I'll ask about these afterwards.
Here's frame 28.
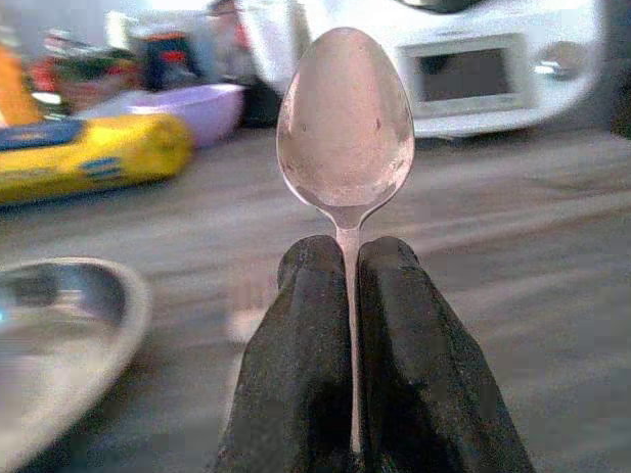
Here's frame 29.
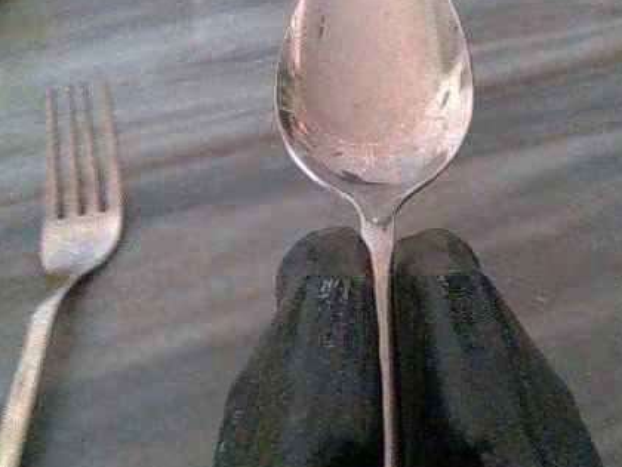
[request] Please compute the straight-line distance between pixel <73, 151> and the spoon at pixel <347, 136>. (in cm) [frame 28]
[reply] 35.2cm.
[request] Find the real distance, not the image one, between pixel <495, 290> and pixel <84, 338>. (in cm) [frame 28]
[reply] 21.4cm.
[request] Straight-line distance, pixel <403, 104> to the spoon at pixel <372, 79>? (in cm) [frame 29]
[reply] 0.8cm.
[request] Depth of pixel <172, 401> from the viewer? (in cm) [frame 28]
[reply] 17.8cm.
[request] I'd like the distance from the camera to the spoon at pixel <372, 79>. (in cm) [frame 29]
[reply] 12.2cm.
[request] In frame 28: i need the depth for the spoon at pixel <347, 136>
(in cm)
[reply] 12.3cm.
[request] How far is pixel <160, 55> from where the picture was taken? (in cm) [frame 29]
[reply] 27.0cm.
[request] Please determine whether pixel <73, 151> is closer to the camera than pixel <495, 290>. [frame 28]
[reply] No.
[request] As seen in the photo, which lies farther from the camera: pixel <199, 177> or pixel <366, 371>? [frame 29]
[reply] Pixel <199, 177>.
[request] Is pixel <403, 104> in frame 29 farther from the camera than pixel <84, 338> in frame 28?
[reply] No.
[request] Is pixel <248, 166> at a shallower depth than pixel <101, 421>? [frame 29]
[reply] No.
